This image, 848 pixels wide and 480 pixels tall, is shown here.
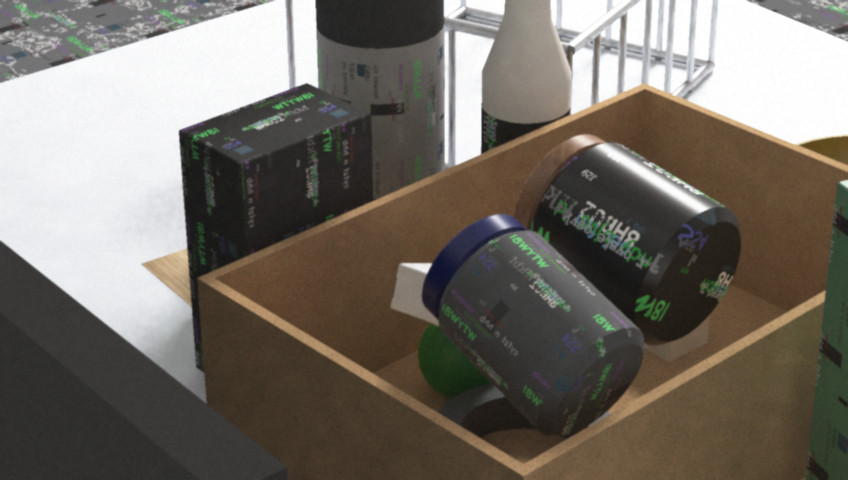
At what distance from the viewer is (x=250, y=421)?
3.729 feet

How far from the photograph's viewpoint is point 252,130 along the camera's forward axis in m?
1.177

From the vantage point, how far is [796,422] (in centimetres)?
112.7

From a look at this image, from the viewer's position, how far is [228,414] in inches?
45.39

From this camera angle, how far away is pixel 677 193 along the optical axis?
1106mm

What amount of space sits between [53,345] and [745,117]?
1095 mm

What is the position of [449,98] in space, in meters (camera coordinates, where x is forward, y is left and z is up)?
(1.455, -0.019, 0.104)

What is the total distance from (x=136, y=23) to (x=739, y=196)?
2.811 meters

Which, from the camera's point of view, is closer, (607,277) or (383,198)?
(607,277)

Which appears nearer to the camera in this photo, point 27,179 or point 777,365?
point 777,365

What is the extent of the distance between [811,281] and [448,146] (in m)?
0.315

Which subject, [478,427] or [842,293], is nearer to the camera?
[842,293]

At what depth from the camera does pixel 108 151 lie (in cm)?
153.1

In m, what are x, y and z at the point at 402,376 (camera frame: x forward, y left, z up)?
(1.248, 0.014, -0.086)

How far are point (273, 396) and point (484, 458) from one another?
174 millimetres

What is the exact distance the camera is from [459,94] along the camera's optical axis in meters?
1.616

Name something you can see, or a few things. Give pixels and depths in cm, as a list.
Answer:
- jar (633, 233): 109.3 cm

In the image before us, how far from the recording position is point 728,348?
3.470 feet
